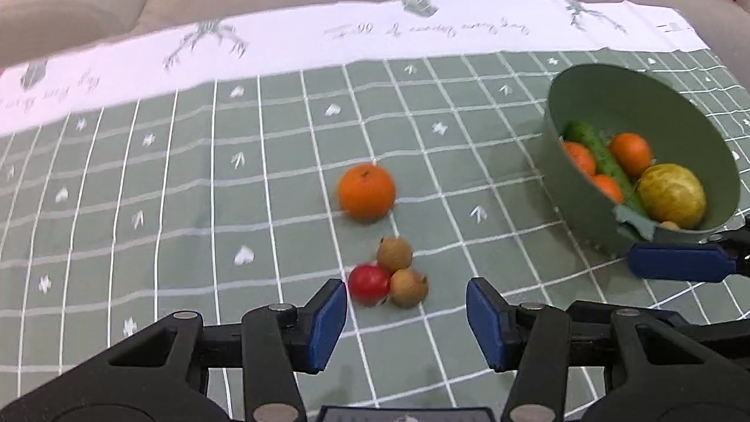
Sorting detections by x ascending, would the cucumber come after or before an object sitting exactly at the image centre? Answer: After.
Suppose the frame gets spun around a half turn. Would the small red fruit @ (x=369, y=280) then be to the left or right of the cucumber? Answer: Right.
